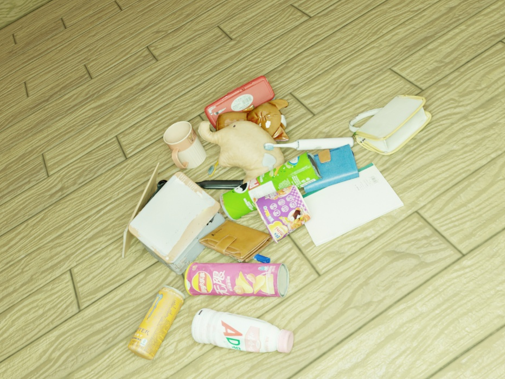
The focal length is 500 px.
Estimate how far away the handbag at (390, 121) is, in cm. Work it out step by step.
Opposite edges: (353, 137), (425, 102)
Real size across the line of sight ≈ 19.5 cm
Size in the image = √((425 - 353)² + (137 - 102)²) = 80 px
Distance from the camera = focal length · real size / size in the image = 500 · 19.5 / 80 = 121.9 cm
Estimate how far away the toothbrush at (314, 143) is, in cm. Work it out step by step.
Opposite edges: (264, 146), (354, 142)
Real size across the line of sight ≈ 21.7 cm
Size in the image = √((354 - 264)² + (146 - 142)²) = 90 px
Distance from the camera = focal length · real size / size in the image = 500 · 21.7 / 90 = 120.6 cm
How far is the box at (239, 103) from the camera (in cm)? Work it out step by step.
Opposite edges: (207, 117), (270, 85)
Real size across the line of sight ≈ 20.5 cm
Size in the image = √((270 - 207)² + (117 - 85)²) = 71 px
Distance from the camera = focal length · real size / size in the image = 500 · 20.5 / 71 = 144.4 cm
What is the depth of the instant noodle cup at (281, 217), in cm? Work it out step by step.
Opposite edges: (255, 197), (277, 242)
Real size across the line of sight ≈ 10.9 cm
Size in the image = √((277 - 255)² + (242 - 197)²) = 50 px
Distance from the camera = focal length · real size / size in the image = 500 · 10.9 / 50 = 109.0 cm
